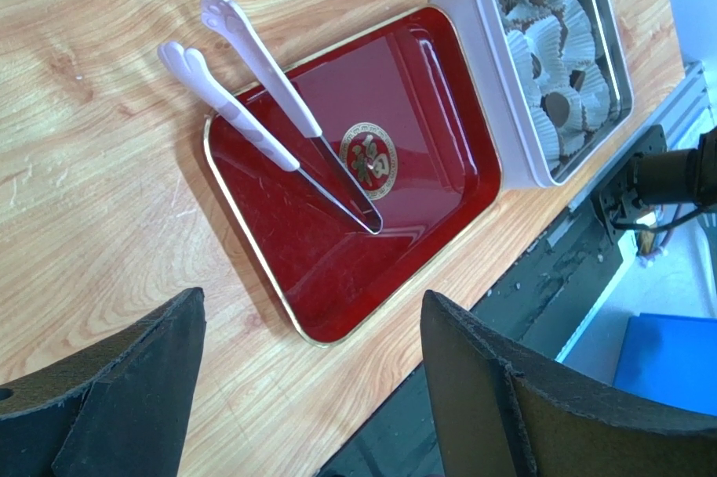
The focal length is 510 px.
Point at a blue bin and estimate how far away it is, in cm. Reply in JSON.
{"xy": [693, 359], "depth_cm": 53.1}
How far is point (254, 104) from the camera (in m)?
0.31
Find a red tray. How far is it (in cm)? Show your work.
Pixel: (386, 87)
Edges: (310, 58), (422, 265)
Size in pixels = √((422 − 310)² + (265 − 58)²) = 235 px
True size ≈ 17.0 cm
Distance = focal length × true size / size in pixels = 510 × 17.0 / 235 = 36.9 cm
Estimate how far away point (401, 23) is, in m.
0.38
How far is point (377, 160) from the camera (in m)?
0.37
